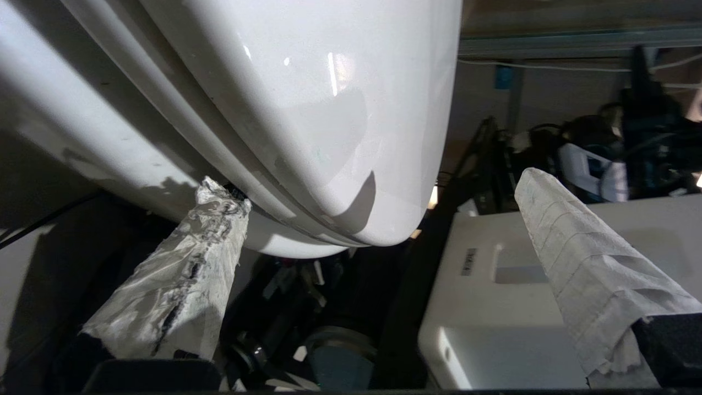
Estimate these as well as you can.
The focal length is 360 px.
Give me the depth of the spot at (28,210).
0.428m
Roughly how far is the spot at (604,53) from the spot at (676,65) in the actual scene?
0.202m
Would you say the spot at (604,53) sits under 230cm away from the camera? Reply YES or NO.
YES
